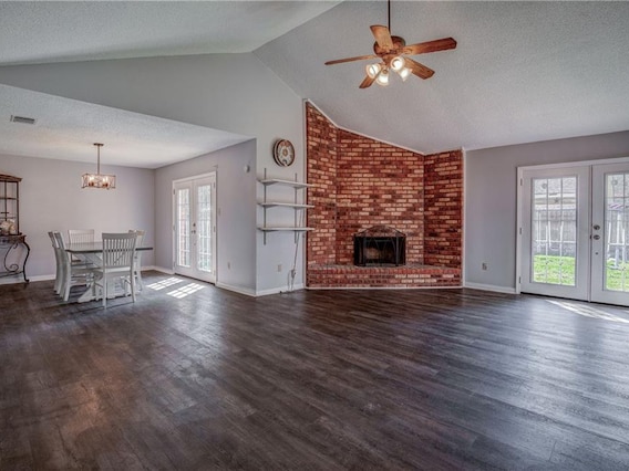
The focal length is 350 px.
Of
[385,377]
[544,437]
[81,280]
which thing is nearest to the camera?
[544,437]

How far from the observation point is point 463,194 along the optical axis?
5884 mm

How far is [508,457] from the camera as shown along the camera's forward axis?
1.67 m

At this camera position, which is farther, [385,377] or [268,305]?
[268,305]

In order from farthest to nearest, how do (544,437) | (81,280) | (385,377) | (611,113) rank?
1. (81,280)
2. (611,113)
3. (385,377)
4. (544,437)

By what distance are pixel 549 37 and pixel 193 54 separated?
3971 millimetres

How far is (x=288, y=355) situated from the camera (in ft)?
9.58

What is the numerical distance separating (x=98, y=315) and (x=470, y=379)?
3993 millimetres

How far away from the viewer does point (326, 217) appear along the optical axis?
6.07 meters

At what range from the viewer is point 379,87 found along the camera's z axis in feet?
16.2

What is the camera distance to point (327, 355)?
2914mm

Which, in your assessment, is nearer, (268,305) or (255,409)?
(255,409)

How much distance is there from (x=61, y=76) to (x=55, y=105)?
0.38 m

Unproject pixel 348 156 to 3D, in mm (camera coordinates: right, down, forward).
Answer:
(601, -1418, 6256)

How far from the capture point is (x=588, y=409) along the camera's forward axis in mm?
2090

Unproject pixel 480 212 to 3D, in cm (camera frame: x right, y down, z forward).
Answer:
(274, -38, 579)

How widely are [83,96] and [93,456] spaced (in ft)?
11.1

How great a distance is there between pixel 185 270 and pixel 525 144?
6.37 metres

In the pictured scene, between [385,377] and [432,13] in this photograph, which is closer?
[385,377]

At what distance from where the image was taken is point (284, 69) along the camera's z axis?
5.16 meters

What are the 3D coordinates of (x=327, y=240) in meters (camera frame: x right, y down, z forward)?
(0.22, 0.09, 6.10)

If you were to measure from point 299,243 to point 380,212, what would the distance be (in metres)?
1.61

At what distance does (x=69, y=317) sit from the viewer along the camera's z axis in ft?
13.2
